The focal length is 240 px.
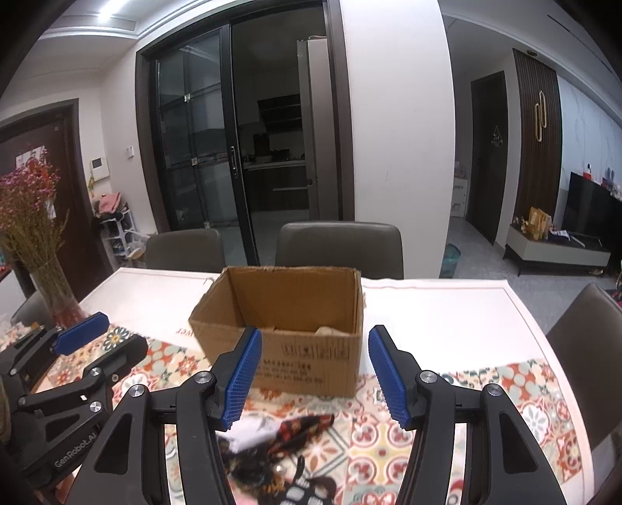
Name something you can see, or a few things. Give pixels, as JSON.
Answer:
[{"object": "patterned cloth", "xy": [525, 411]}]

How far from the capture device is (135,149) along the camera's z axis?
51.26 inches

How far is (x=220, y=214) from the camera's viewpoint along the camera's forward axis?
1.638m

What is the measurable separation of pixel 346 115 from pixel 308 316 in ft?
3.665

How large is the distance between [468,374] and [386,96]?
1272 millimetres

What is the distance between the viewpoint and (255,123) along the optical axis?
9.805 feet

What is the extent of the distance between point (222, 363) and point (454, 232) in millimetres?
3115

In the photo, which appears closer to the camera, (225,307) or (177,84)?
(225,307)

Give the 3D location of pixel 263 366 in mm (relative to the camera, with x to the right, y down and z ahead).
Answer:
(-70, 137, 306)

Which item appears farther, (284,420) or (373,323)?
(373,323)

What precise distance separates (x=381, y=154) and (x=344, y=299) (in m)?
1.053

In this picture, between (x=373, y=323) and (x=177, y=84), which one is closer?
(x=373, y=323)

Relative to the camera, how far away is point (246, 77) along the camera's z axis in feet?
8.456

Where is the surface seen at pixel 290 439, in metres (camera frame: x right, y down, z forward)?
(-0.032, 0.225, 0.254)

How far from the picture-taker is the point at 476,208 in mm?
2655

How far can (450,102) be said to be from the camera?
0.908 metres

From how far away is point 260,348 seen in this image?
0.380ft

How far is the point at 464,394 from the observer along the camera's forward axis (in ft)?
0.223
